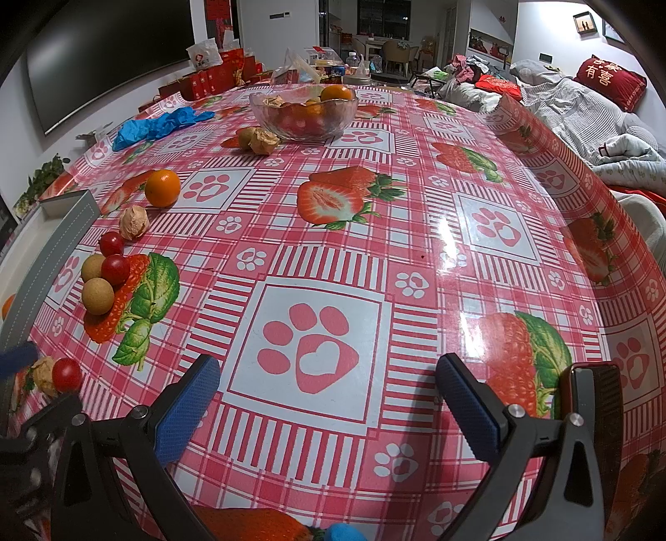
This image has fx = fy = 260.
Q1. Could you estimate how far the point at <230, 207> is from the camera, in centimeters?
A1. 18.5

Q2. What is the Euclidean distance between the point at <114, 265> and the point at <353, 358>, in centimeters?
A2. 16.6

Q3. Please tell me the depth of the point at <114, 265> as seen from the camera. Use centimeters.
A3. 13.1

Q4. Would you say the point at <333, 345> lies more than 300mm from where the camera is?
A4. no

